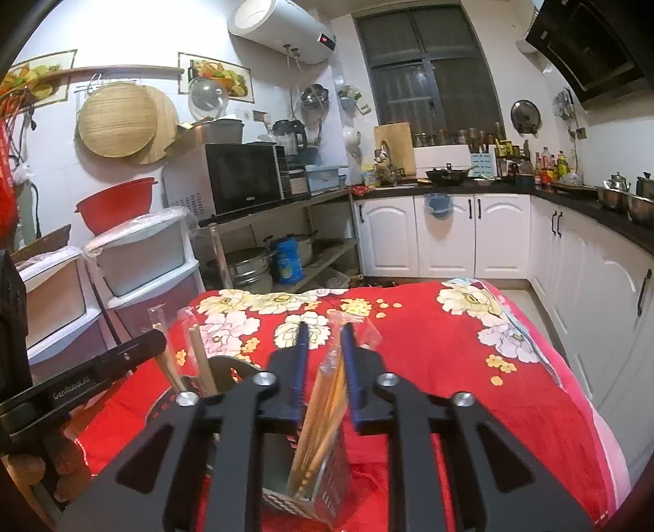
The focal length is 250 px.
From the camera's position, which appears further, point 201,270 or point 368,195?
point 368,195

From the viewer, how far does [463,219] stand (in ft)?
4.663

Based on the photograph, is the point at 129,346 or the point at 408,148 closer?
the point at 129,346

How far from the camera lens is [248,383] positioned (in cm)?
7.3

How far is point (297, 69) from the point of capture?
1.580 m

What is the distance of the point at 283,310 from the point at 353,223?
4.374 feet

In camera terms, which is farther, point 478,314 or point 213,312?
point 213,312

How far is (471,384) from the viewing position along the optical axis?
0.268 m

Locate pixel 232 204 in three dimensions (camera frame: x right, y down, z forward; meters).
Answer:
(-0.327, -0.229, 0.830)

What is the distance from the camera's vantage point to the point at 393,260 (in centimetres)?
176.8

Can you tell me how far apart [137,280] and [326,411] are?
0.699m

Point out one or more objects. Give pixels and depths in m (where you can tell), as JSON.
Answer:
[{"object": "holder", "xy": [323, 501]}, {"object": "red floral cloth", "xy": [450, 368], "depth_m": 0.308}, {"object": "microwave", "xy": [240, 176], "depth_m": 0.858}]

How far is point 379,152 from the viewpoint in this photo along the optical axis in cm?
172.7

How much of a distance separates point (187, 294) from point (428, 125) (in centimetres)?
223.3

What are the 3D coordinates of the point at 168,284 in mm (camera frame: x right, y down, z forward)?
(-446, 45, 614)

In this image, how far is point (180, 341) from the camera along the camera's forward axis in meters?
0.475

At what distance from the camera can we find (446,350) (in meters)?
0.343

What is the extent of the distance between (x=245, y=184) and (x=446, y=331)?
32.56 inches
